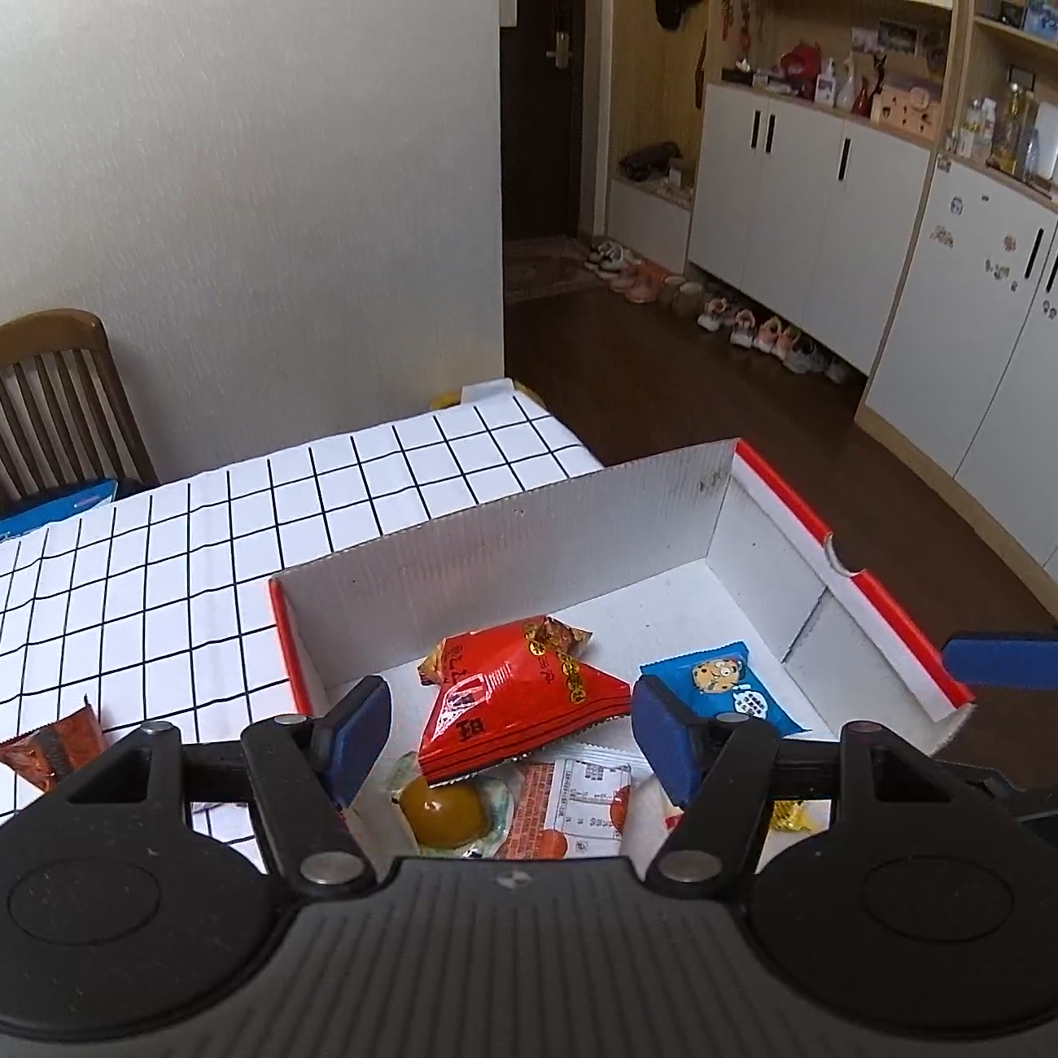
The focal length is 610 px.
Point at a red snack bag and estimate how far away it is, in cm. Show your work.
Position in the image: (511, 709)
Edge pixels: (488, 627), (533, 751)
Apparent size = sqrt((533 - 488)^2 + (751 - 627)^2) = 132 px
Physical size: about 6.3 cm
Distance from the camera = focal length * physical size / apparent size = 610 * 6.3 / 132 = 29.1 cm
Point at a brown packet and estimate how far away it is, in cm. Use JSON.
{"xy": [55, 745], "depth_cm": 25.1}
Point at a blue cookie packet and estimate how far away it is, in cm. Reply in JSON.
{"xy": [731, 684], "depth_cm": 29.1}
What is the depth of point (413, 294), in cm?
109.5
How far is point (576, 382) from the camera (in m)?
1.85
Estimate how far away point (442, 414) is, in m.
0.52
